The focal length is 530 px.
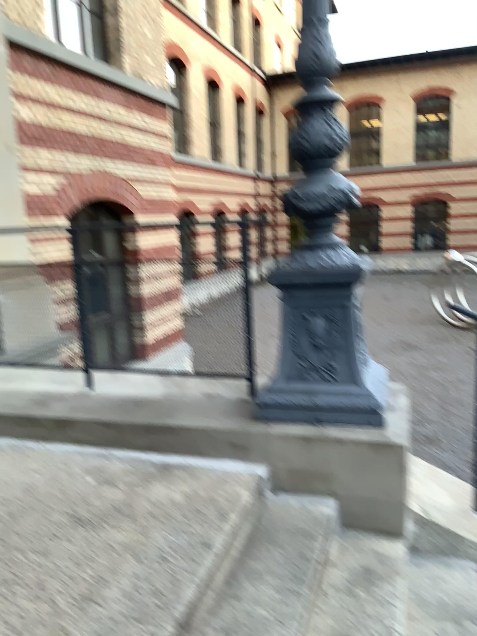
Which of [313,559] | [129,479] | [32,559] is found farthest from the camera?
[129,479]

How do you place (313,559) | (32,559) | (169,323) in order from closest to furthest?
(32,559), (313,559), (169,323)

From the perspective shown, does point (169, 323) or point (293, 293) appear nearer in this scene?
point (293, 293)

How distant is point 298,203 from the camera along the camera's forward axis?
250cm

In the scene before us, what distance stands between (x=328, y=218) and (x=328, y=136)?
380 millimetres

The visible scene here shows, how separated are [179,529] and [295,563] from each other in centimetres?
46

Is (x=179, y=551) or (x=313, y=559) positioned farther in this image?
(x=313, y=559)

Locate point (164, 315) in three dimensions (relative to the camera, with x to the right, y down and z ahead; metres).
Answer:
(-0.43, 0.03, 3.08)

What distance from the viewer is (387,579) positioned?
2.11m

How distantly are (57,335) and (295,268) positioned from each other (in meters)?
1.66

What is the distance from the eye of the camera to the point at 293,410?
2574 mm

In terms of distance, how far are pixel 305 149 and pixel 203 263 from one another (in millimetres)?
825

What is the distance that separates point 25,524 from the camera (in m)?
2.09

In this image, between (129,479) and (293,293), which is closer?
(129,479)

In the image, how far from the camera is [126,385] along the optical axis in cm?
321

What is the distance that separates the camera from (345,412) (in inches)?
97.8

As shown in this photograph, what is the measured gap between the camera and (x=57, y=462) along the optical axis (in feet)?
8.56

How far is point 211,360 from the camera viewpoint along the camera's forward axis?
305cm

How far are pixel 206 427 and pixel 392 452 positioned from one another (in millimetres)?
891

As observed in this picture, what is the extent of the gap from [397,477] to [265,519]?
0.62 m

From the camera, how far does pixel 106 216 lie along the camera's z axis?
3.07 meters

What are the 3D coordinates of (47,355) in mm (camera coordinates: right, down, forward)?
(-1218, 283, 3375)

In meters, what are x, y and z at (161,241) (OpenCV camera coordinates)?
(-0.43, -0.40, 2.98)
